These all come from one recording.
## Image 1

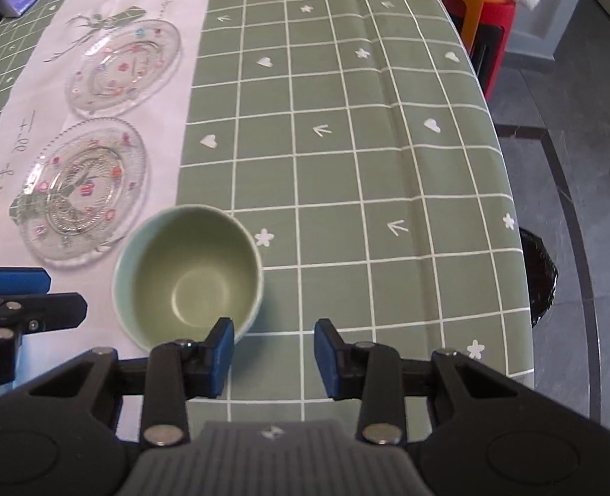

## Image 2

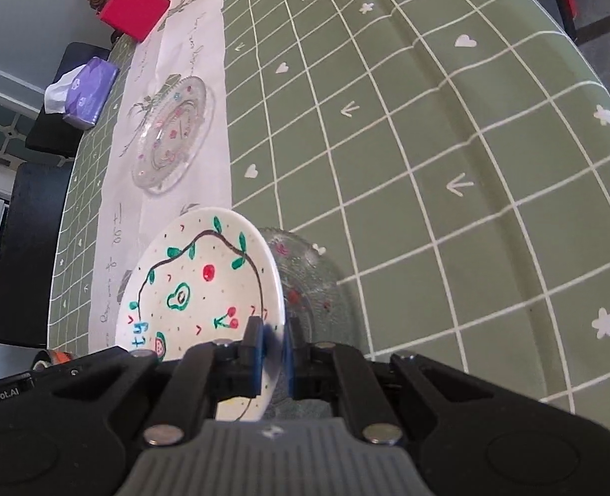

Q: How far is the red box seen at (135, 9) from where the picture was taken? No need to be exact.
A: I'd say 0.62m.
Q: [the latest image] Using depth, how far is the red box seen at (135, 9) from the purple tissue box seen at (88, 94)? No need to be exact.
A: I get 0.22m.
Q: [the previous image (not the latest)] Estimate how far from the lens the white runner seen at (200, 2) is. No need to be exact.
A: Somewhere near 0.39m.
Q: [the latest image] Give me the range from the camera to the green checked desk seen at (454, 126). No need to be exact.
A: The green checked desk seen at (454, 126) sits about 0.20m away.
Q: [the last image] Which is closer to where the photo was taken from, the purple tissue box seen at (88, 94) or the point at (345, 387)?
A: The point at (345, 387).
